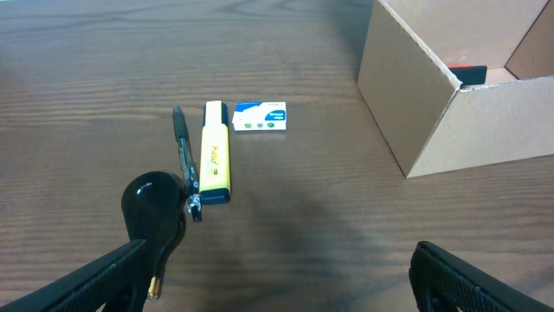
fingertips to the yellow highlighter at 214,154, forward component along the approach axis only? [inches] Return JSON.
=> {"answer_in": 6.1}
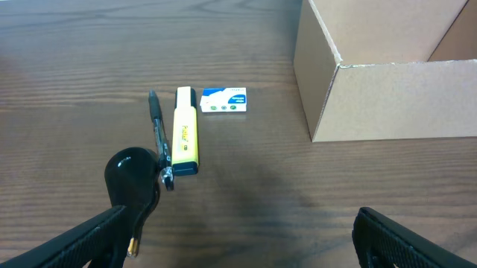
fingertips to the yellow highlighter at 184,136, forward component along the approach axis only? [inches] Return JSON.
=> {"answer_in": 5.9}
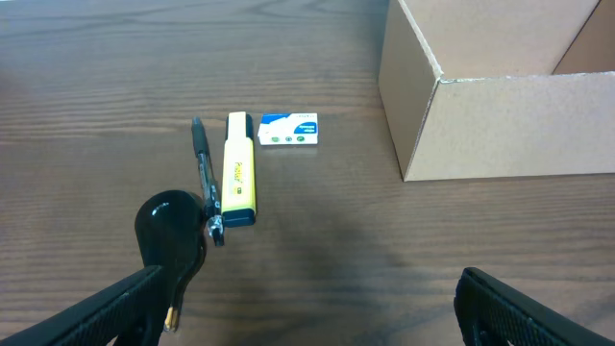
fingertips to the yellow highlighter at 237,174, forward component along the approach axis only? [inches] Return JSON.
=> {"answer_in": 6.0}
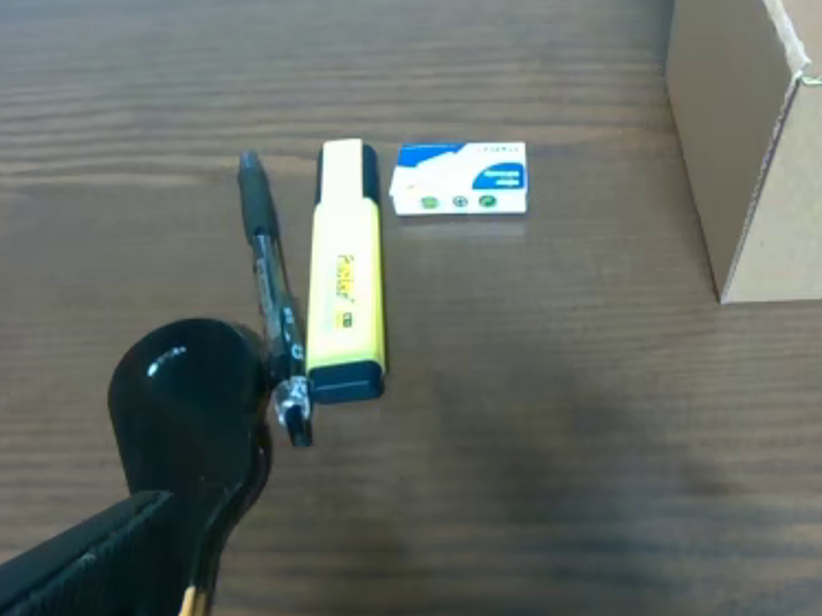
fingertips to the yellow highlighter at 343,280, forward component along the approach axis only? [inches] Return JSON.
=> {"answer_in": 6.0}
